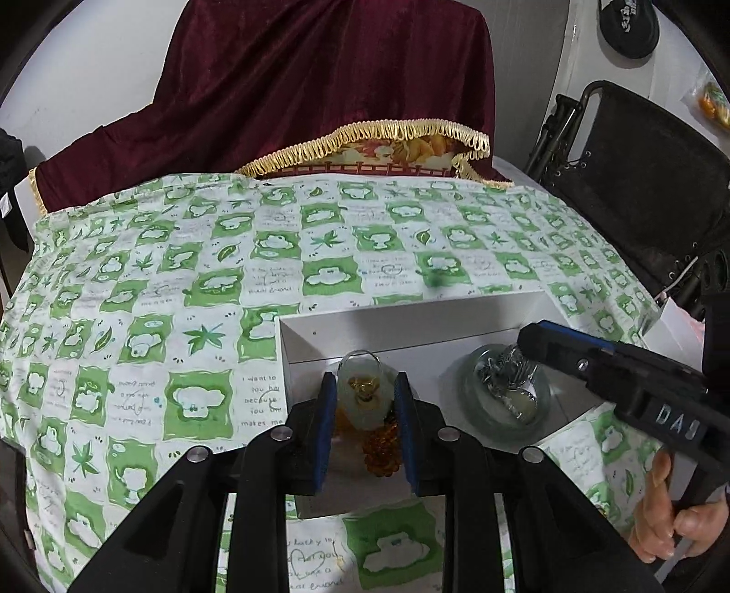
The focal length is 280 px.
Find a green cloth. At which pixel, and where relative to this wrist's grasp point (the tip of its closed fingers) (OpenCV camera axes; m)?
(205,292), offset (-0.123, -0.048, 0.059)

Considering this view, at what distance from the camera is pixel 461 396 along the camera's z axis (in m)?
0.163

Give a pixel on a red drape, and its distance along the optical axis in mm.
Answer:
[319,91], 266 mm

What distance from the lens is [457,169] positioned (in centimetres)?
40.1

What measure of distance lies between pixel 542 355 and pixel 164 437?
0.207m

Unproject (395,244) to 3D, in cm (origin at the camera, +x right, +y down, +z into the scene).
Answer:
(2.7, -6.1, 25.4)

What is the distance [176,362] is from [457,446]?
166 mm

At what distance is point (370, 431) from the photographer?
12.5 cm

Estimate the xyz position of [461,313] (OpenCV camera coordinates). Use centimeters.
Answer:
(6.0, 0.2, 16.9)

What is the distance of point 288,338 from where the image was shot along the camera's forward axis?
0.476 ft

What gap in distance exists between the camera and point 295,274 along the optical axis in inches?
8.44

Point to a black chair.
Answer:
(639, 182)

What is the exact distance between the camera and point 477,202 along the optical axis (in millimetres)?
345

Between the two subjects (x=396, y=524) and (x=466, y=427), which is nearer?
(x=396, y=524)

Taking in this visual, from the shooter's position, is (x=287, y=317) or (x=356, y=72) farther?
(x=356, y=72)

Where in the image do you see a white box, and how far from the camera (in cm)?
(410, 314), 15.6 cm

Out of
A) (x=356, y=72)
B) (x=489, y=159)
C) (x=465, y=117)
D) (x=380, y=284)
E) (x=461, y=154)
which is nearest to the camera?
(x=380, y=284)

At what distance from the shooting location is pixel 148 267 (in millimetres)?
202

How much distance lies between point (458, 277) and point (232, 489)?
0.732 ft

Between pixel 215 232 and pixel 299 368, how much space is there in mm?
178

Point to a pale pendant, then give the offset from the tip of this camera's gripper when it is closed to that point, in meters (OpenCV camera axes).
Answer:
(365, 397), offset (0.000, 0.008, 0.003)

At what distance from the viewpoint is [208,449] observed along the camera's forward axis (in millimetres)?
68
